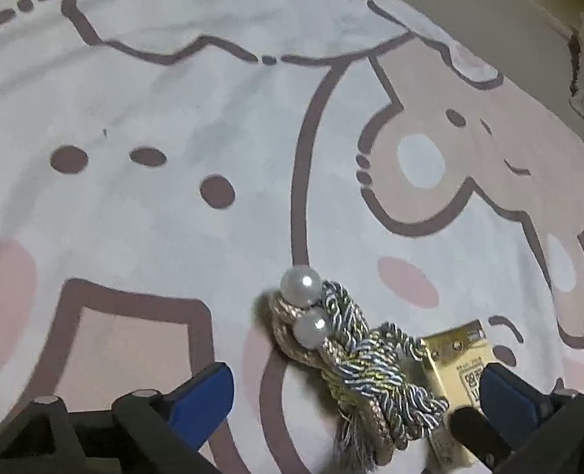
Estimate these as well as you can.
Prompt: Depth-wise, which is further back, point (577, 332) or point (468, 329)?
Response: The more distant is point (577, 332).

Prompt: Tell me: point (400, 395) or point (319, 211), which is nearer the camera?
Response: Point (400, 395).

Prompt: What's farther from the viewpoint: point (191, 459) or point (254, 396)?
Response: Point (254, 396) is the farther one.

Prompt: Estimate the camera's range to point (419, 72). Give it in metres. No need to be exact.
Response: Close to 0.41 m.

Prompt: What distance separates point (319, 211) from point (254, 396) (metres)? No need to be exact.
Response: Approximately 0.12 m.

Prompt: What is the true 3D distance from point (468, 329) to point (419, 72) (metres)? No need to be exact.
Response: 0.28 m or so.

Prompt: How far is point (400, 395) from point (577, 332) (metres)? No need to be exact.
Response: I'd say 0.23 m.

